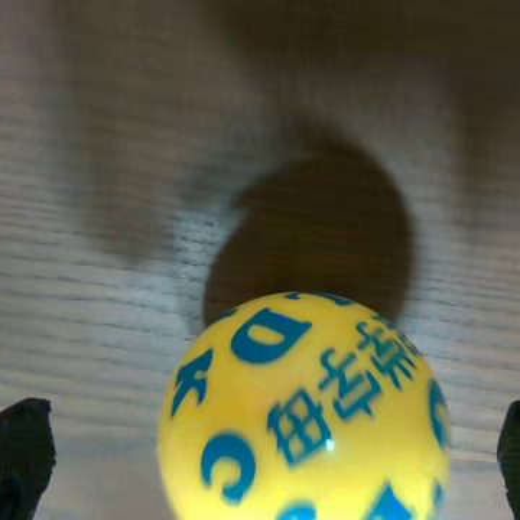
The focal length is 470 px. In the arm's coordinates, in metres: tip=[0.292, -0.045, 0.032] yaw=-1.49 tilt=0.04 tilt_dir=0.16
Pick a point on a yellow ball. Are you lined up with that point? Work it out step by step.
Yellow ball: at (305, 413)
Spot straight below the gripper: (264, 426)
Offset right in the image ≈ 0.007 m
Offset up in the image ≈ 0.012 m
Image right, in the arm's axes = (cos(yaw), sin(yaw)) = (cos(-1.49), sin(-1.49)) = (0.081, -0.997)
Image up, in the arm's axes = (-sin(yaw), cos(yaw)) = (0.997, 0.081)
Move = offset right × image right + offset up × image up = 0.007 × (0.081, -0.997) + 0.012 × (0.997, 0.081) = (0.013, -0.006) m
Target = tip + move = (0.292, -0.045) + (0.013, -0.006) = (0.305, -0.051) m
Length of the move = √(0.013² + (-0.006)²) = 0.014 m
Lined up (within 0.02 m)? 0.014 < 0.02, so yes
